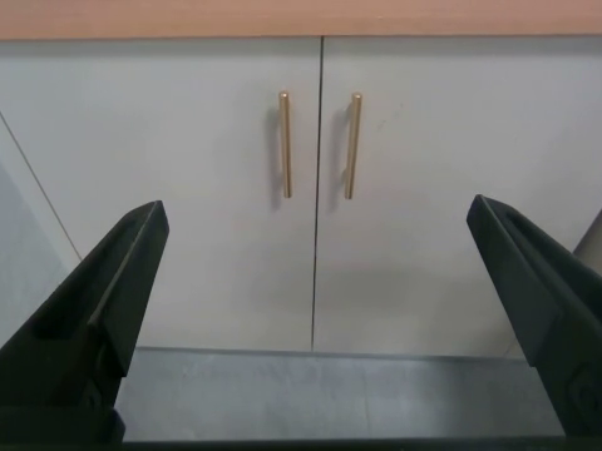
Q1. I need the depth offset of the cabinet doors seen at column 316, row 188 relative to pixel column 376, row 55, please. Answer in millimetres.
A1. Around 134 millimetres.

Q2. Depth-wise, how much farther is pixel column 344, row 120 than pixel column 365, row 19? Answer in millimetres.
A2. Around 86 millimetres.

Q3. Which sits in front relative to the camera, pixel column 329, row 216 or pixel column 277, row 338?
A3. Pixel column 329, row 216.

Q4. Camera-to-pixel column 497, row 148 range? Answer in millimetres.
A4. Around 509 millimetres.

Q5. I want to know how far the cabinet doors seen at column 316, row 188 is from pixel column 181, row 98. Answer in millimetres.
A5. Around 209 millimetres.

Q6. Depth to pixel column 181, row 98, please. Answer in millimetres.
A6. Around 467 millimetres.

